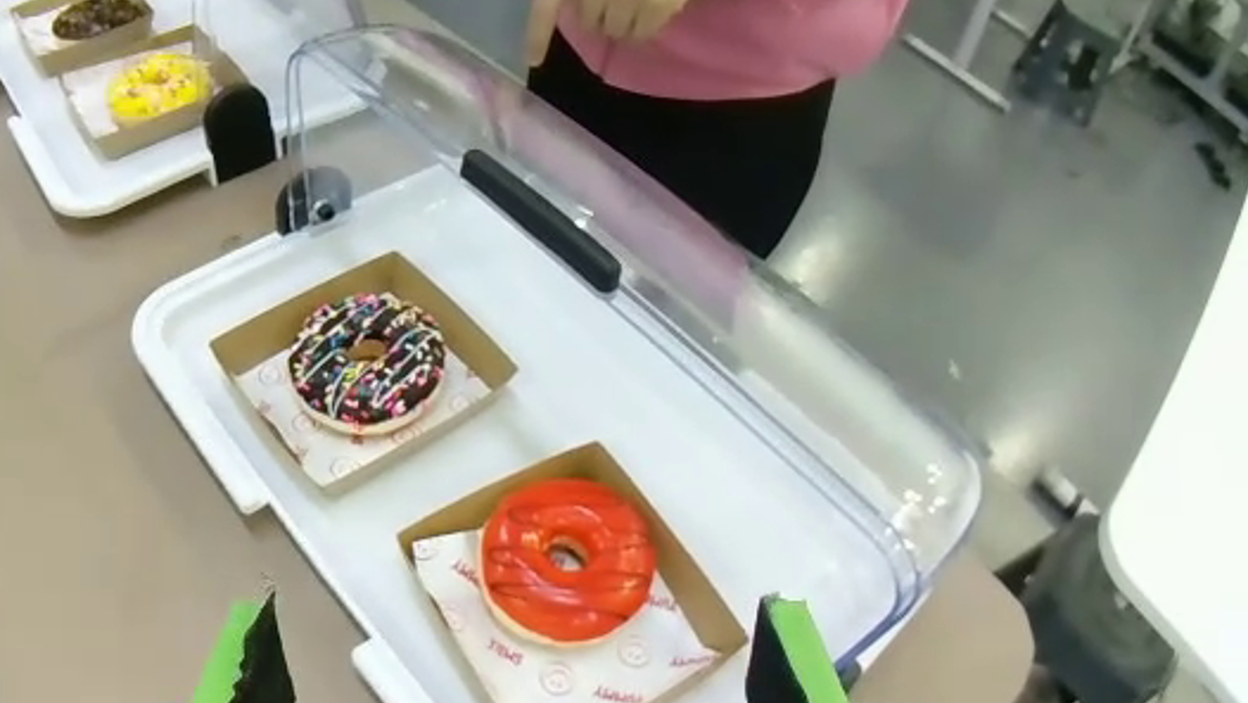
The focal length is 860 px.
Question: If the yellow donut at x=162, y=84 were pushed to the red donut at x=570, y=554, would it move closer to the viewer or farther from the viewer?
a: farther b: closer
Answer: b

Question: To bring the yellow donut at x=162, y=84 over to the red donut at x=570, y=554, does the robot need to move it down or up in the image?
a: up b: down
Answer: b

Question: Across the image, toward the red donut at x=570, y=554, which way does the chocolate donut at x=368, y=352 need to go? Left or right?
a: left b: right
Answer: b

